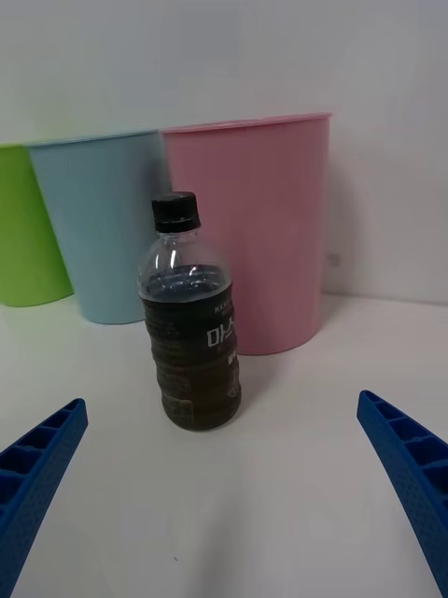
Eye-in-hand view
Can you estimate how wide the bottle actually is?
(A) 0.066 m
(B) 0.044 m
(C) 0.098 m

A

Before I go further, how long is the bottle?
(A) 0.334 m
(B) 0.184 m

B

